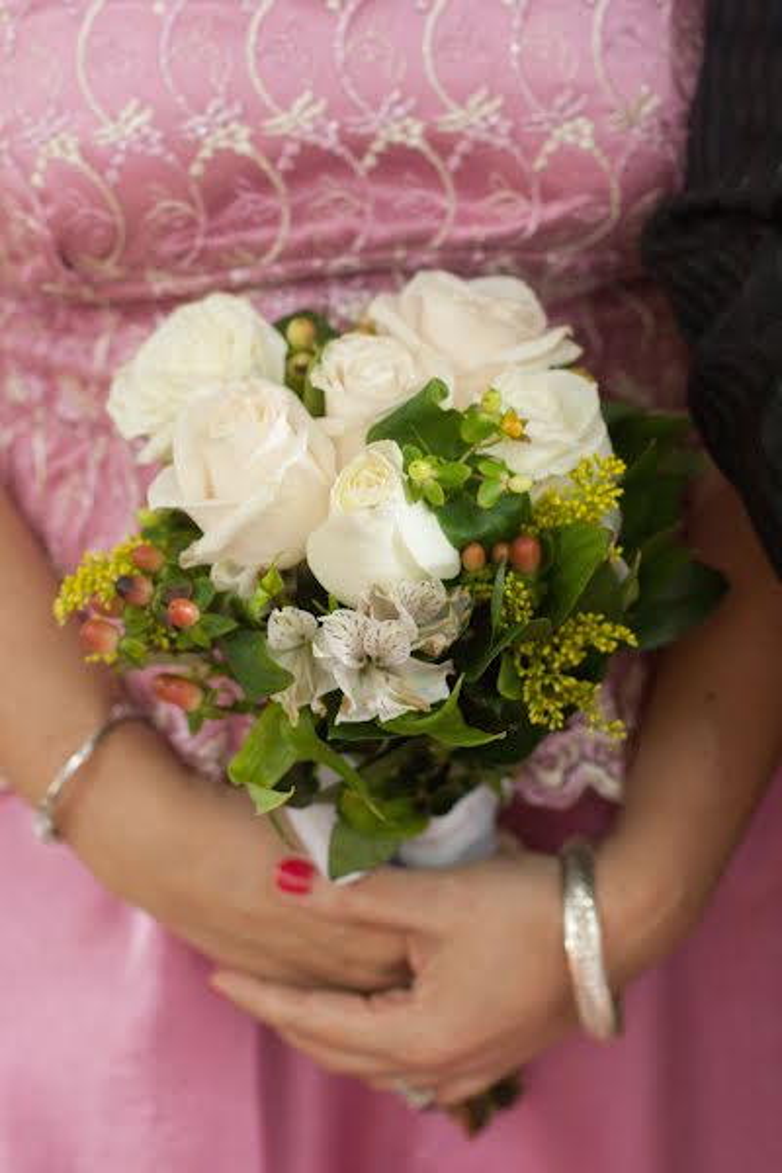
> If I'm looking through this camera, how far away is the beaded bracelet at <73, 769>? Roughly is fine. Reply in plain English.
663 mm, roughly.
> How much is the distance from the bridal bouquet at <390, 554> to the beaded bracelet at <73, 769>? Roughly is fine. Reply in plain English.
Estimated: 203 mm.
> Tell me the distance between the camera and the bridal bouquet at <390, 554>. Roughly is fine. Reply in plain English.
Somewhere near 519 mm.
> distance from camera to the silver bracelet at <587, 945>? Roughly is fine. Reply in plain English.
The depth is 637 mm.
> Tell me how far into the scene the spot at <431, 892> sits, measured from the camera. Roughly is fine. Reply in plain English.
Estimated at 647 mm.
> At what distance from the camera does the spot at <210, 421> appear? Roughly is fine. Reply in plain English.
About 538 mm.
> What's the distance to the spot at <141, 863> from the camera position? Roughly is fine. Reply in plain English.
660 mm.
